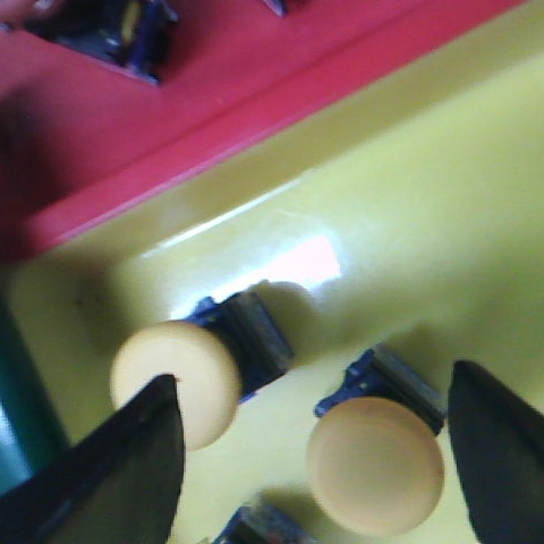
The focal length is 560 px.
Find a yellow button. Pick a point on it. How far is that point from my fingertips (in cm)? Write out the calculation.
Where the fingertips would meet: at (323, 412), depth ≈ 11.7 cm
Yellow button: at (374, 459), depth ≈ 14.7 cm
Forward = object depth - fingertip depth = 14.7 - 11.7 = 3.0 cm
Right of the fingertips ≈ 1.4 cm
Down from the fingertips ≈ 2.1 cm
Total distance = sqrt(forward^2 + right^2 + down^2) = sqrt(3.0^2 + 1.4^2 + 2.1^2) = 3.9 cm
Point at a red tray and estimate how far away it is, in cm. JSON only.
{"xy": [65, 142], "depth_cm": 24.2}
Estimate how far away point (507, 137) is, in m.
0.211
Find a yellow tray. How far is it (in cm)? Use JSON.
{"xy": [475, 210], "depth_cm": 21.4}
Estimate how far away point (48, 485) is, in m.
0.075
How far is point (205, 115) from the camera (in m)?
0.229
